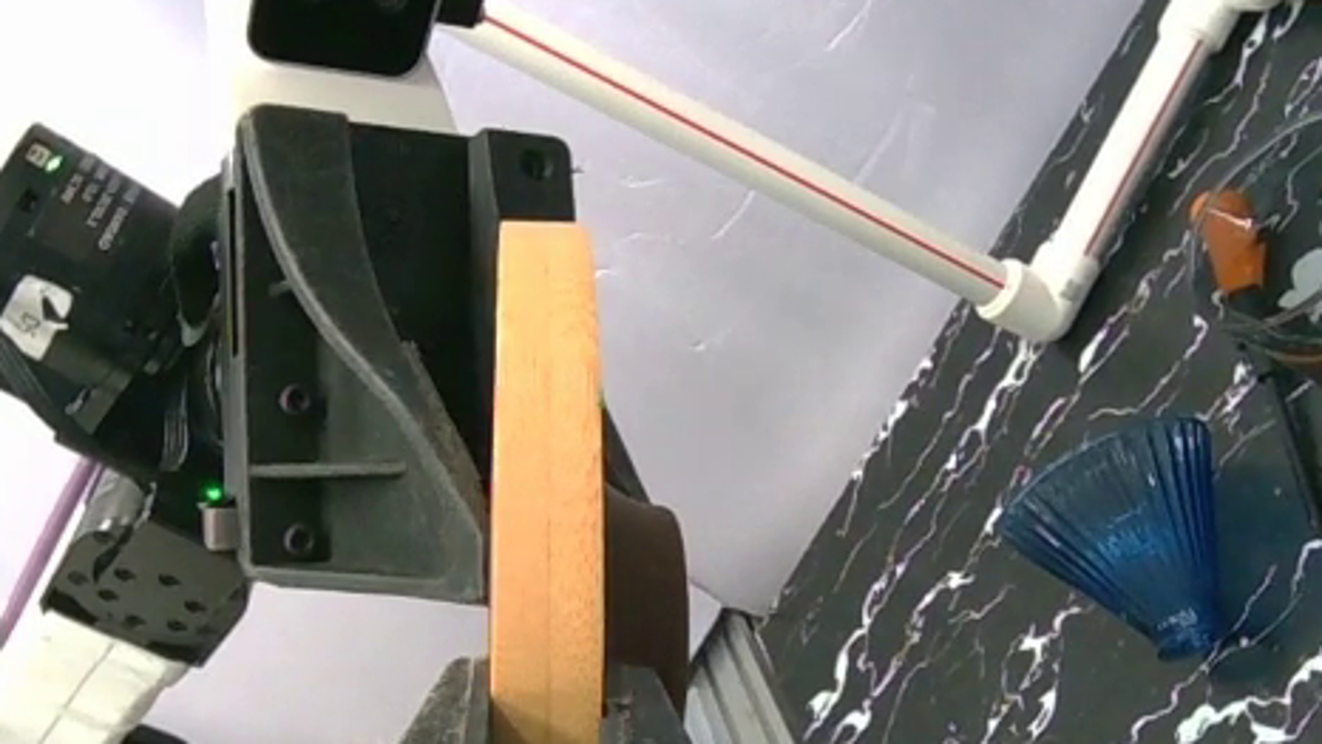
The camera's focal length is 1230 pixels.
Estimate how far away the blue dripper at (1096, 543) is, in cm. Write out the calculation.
Physical span ≈ 7.7 cm
Edge pixels: (1018, 549), (1216, 535)
Apparent span = sqrt((1216 - 1018)^2 + (549 - 535)^2) = 198 px
Distance from the camera = focal length * physical span / apparent span = 1230 * 7.7 / 198 = 47.8 cm
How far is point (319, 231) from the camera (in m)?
0.248
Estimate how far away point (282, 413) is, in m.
0.260
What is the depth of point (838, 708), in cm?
73.5
